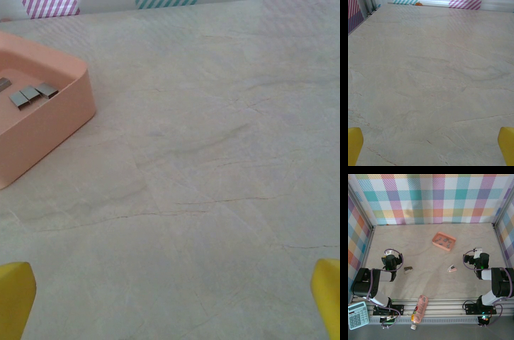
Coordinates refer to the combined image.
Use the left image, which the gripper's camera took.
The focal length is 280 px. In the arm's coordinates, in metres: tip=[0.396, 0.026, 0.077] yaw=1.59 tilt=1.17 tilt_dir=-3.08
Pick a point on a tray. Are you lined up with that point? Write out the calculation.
Tray: pixel (50, 134)
Spot straight below the gripper: (184, 321)
Error right in the image ~ -0.099 m
Error up in the image ~ 0.132 m
Image right, in the arm's axes = (cos(yaw), sin(yaw)) = (cos(1.59), sin(1.59)) = (-0.019, 1.000)
Image up, in the arm's axes = (-sin(yaw), cos(yaw)) = (-1.000, -0.019)
Move = error right * image right + error up * image up = -0.099 * (-0.019, 1.000) + 0.132 * (-1.000, -0.019) = (-0.130, -0.102) m
Goal = tip + move = (0.396, 0.026) + (-0.130, -0.102) = (0.266, -0.076) m
Distance to move = sqrt((-0.130)**2 + (-0.102)**2) = 0.165 m
Lined up (within 0.02 m)? 0.165 >= 0.02, so no
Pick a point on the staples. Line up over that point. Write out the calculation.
Staples: pixel (22, 98)
Spot straight below the gripper: (184, 321)
Error right in the image ~ -0.155 m
Error up in the image ~ 0.203 m
Image right, in the arm's axes = (cos(yaw), sin(yaw)) = (cos(1.59), sin(1.59)) = (-0.019, 1.000)
Image up, in the arm's axes = (-sin(yaw), cos(yaw)) = (-1.000, -0.019)
Move = error right * image right + error up * image up = -0.155 * (-0.019, 1.000) + 0.203 * (-1.000, -0.019) = (-0.200, -0.159) m
Goal = tip + move = (0.396, 0.026) + (-0.200, -0.159) = (0.196, -0.133) m
Distance to move = sqrt((-0.200)**2 + (-0.159)**2) = 0.256 m
Lined up before moving (within 0.02 m)? 0.256 >= 0.02, so no
